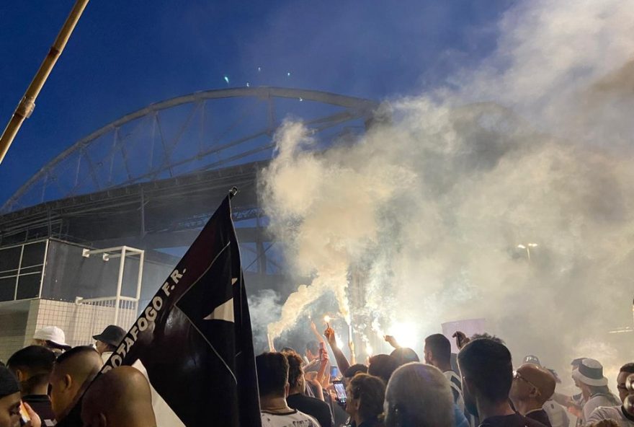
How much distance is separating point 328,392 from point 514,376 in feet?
9.84

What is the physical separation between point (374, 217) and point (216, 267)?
12.6m

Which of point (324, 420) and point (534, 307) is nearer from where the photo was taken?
point (324, 420)

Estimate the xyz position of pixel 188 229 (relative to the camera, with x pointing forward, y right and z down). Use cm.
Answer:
(2489, -712, 86)

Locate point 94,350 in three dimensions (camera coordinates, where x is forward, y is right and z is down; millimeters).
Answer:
(2744, -1361, 833)

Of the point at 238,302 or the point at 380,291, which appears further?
the point at 380,291

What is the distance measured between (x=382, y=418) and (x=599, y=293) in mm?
15710

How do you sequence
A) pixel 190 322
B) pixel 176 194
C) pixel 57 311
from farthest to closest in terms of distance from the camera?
pixel 176 194
pixel 57 311
pixel 190 322

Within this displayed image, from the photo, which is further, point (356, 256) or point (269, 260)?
point (269, 260)

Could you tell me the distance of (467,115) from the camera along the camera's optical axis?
50.6 ft

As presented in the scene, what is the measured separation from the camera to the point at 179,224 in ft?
80.8

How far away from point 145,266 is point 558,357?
14.8 m

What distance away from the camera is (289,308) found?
14.4 meters

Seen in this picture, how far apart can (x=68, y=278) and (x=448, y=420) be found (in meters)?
11.6

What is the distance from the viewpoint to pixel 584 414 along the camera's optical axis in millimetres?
4391

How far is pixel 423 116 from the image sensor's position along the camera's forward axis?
1545 centimetres

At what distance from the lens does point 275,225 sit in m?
21.1

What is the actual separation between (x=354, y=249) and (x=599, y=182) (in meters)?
8.47

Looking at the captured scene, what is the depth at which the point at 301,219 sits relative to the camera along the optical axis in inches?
579

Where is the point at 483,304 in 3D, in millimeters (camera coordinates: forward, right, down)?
(16562, 6117, 3331)

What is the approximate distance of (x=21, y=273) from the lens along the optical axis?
1132 centimetres

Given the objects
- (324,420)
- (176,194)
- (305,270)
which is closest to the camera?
(324,420)

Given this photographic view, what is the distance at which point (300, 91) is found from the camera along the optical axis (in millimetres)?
25281
